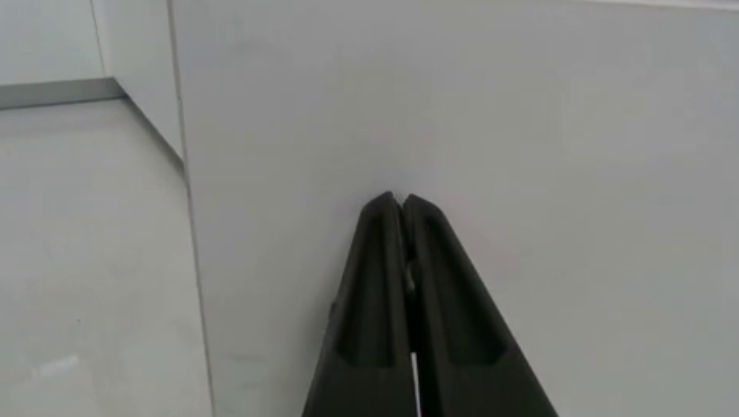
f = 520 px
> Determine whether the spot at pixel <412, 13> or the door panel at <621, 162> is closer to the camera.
The spot at pixel <412, 13>.
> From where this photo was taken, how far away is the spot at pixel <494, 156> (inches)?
4.8in.
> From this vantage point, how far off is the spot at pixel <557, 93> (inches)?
4.6in.
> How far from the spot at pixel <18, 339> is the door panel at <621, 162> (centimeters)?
113.8cm.
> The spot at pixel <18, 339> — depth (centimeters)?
95.7cm.
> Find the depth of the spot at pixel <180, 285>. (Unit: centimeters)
107.6cm.
